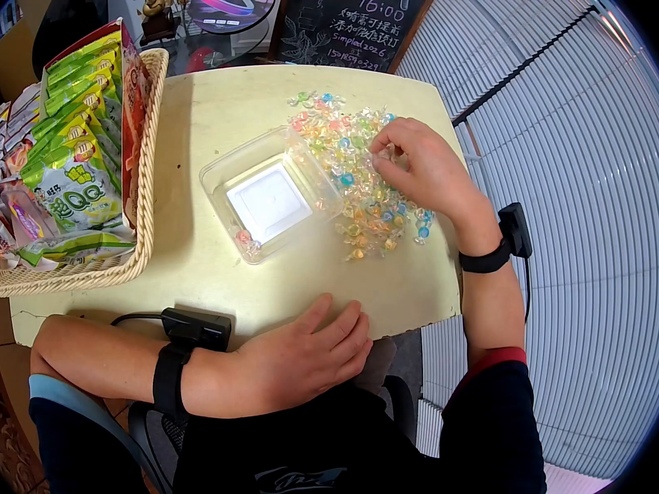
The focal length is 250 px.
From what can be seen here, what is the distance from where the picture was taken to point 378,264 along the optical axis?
295 mm

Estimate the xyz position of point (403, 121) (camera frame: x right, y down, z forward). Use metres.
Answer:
(0.088, -0.145, 0.260)

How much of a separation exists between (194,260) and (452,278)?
0.33 meters

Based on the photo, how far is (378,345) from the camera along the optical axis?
0.45m

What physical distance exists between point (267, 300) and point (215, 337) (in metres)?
0.07

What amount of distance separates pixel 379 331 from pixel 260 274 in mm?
152

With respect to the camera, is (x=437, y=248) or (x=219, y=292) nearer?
(x=219, y=292)

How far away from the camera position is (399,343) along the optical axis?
3.433 feet

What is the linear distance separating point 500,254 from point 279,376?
26.9 centimetres

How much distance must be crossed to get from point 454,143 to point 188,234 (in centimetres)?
41.0

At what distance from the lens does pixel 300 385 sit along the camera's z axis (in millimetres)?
201

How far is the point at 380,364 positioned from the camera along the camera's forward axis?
0.46 meters

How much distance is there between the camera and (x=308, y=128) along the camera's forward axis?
0.952 feet

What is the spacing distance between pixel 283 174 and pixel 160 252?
0.17 m

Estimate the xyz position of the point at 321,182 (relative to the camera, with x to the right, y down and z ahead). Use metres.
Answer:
(-0.009, -0.075, 0.290)

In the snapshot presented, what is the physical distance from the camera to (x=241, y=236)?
0.799 feet

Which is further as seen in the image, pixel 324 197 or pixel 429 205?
pixel 324 197

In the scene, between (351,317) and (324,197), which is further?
(324,197)

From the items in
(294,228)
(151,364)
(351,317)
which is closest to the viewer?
(151,364)

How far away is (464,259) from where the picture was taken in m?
0.28

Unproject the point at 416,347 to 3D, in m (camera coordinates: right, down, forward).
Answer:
(0.414, 0.469, 1.075)

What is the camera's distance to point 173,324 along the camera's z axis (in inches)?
8.08

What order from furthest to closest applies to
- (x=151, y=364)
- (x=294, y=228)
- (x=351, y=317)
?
(x=294, y=228) > (x=351, y=317) > (x=151, y=364)
